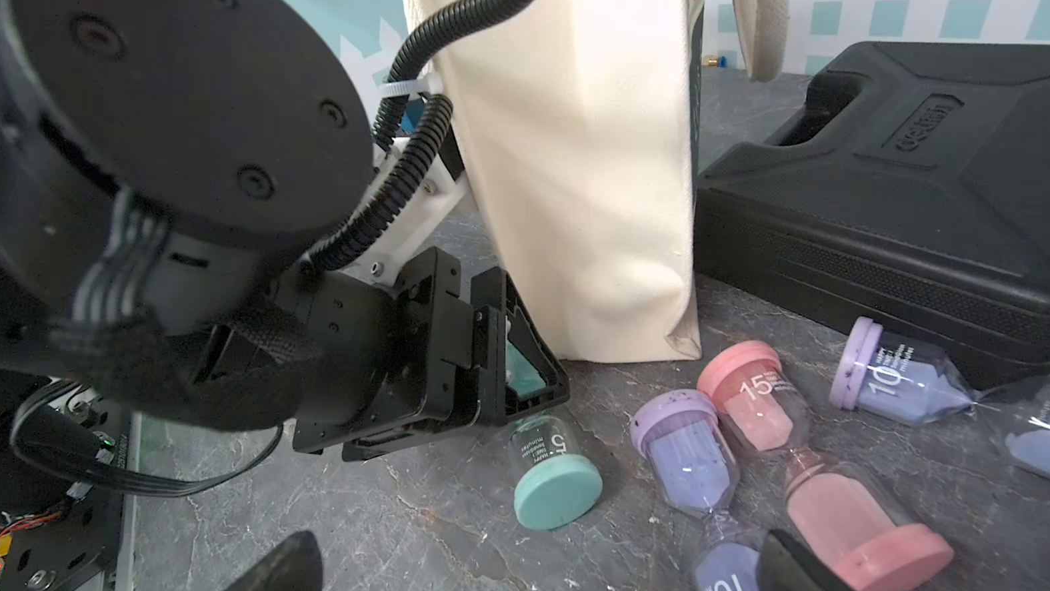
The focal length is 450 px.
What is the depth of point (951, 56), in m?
0.309
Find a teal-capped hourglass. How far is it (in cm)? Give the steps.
Pixel: (555, 478)
Edges: (522, 474), (597, 467)
Size in pixels = √((597 − 522)² + (474 − 467)²) = 75 px
Real size ≈ 3.6 cm
Distance = focal length × real size ÷ size in pixels = 450 × 3.6 ÷ 75 = 21.6 cm
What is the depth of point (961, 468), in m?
0.198
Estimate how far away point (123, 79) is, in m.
0.074
